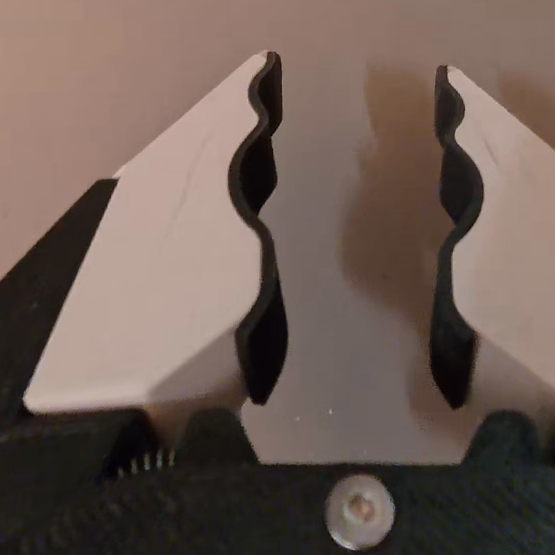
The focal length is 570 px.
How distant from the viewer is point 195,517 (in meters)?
0.059

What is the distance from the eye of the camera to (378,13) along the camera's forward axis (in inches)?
7.62

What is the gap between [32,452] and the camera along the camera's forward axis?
7.0cm

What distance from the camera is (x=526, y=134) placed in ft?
0.316

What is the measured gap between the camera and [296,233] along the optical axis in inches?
8.54

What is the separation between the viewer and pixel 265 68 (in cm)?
12.0

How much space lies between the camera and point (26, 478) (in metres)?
0.068
